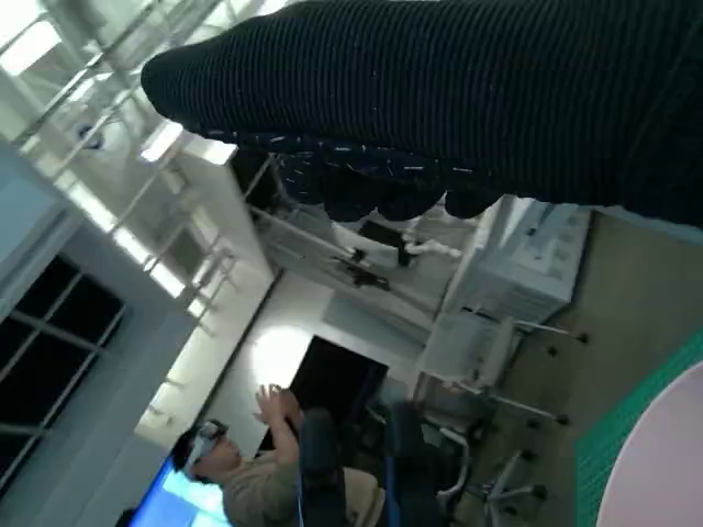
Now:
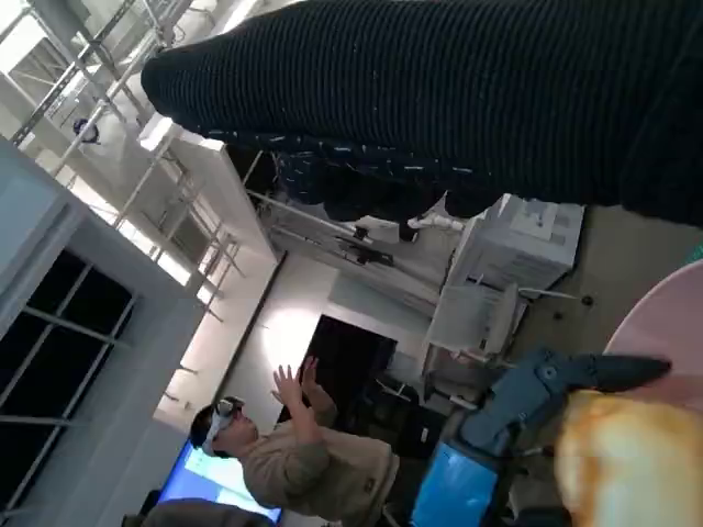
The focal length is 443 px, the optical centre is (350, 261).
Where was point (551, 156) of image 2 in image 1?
on the gripper
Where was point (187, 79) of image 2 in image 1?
moved
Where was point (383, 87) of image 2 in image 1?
moved
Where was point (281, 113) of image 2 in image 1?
moved
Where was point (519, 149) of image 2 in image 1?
on the gripper
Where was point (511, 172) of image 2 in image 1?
on the gripper
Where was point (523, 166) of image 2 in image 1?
on the gripper
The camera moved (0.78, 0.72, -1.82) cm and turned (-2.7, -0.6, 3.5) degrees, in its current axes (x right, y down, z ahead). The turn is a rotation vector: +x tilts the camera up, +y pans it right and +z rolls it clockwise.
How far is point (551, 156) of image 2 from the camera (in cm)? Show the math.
Match in image 1: it moves with the camera, so can't triangulate
Depth by eye ≈ 9.4 cm
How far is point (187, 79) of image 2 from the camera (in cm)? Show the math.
Match in image 1: it moved, so can't triangulate
Depth by eye ≈ 11.3 cm
